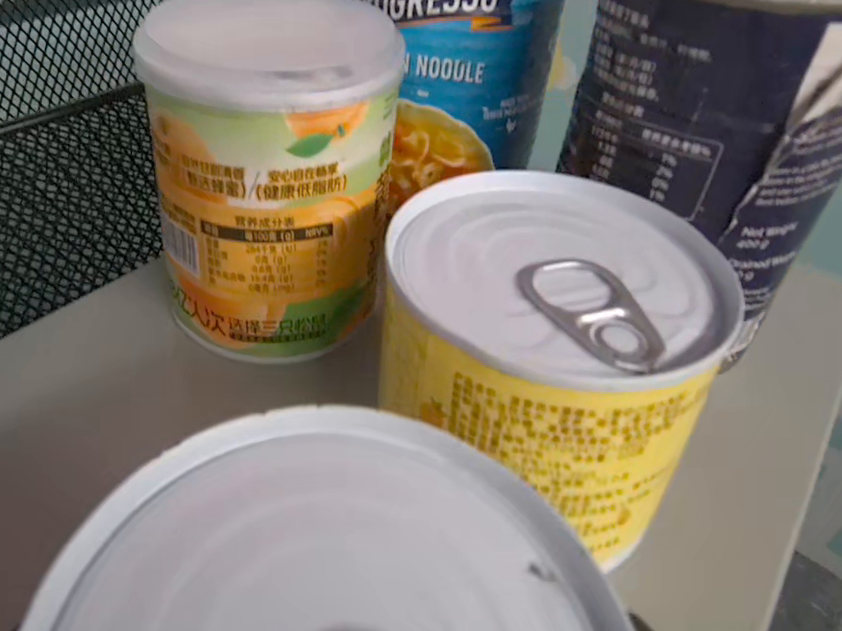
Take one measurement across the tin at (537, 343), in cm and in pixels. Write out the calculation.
Real size ≈ 6.7 cm
Edges: (387, 275), (699, 416)
Size in pixels = sqrt((699 - 387)^2 + (416 - 275)^2) = 342 px
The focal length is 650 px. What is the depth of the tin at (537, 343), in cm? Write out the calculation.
Distance from the camera = focal length * real size / size in pixels = 650 * 6.7 / 342 = 12.7 cm
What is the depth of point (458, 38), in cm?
21.0
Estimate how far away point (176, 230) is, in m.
0.19
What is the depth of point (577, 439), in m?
0.12
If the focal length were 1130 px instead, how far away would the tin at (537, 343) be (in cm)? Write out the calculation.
Distance from the camera = focal length * real size / size in pixels = 1130 * 6.7 / 342 = 22.1 cm
